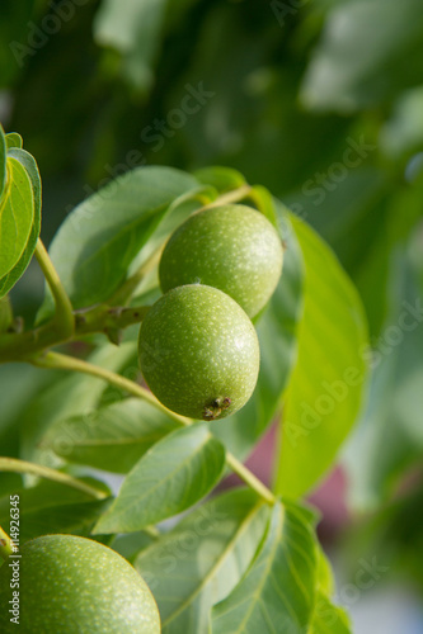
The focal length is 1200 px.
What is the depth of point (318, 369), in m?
0.528
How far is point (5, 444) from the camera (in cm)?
49.4
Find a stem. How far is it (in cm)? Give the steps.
Pixel: (146, 396)
Edges: (47, 353), (273, 497)
Size in the image = sqrt((273 - 47)^2 + (497 - 353)^2) = 268 px
True size ≈ 8.9 cm
Distance from the camera = focal length * true size / size in the image = 1200 * 8.9 / 268 = 39.9 cm
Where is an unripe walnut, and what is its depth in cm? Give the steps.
Pixel: (198, 353)
Edges: (177, 288), (221, 417)
Size in the image = sqrt((221 - 177)^2 + (417 - 288)^2) = 136 px
True size ≈ 4.0 cm
Distance from the camera = focal length * true size / size in the image = 1200 * 4.0 / 136 = 35.3 cm
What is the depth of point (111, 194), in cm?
43.0
